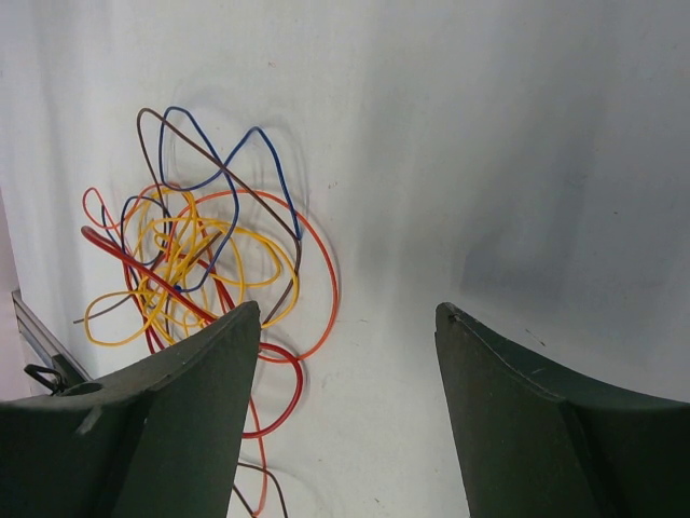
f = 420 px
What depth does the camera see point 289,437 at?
25.0 centimeters
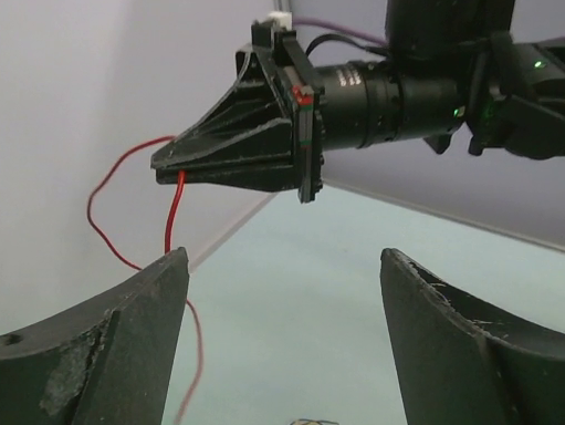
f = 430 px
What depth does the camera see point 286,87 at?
24.5 centimeters
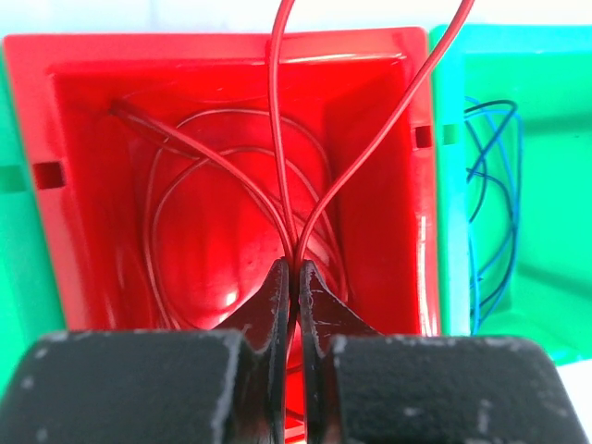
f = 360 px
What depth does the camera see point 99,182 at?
12.0 centimeters
